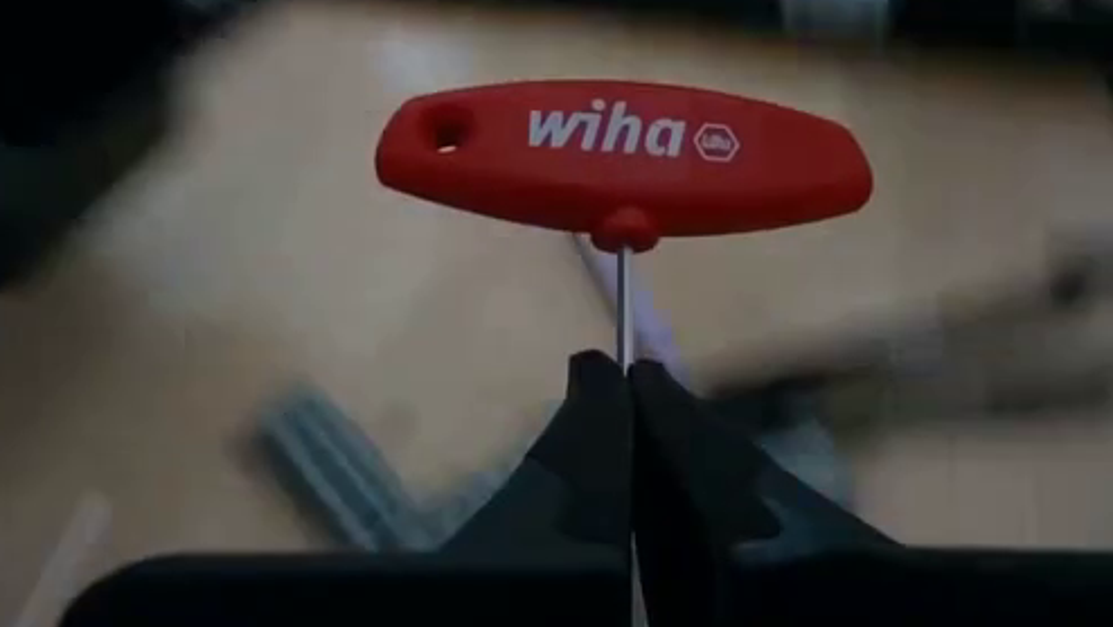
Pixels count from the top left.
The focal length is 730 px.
Operator: What's the distance between the red handle at (x=499, y=145) and the red T-handle key at (x=627, y=163)? In centimeters, please. Leave out the unit.
Robot: 2.0
Operator: How far away from the viewer does the red T-handle key sit? In centimeters, please. Leave out the unit.
Robot: 11.3
Operator: open gripper how much for the red handle? In centimeters, please. Leave out the unit.
Robot: 2.6
Operator: What is the longest measurement of the red handle? In centimeters, please. Leave out the unit.
Robot: 7.8
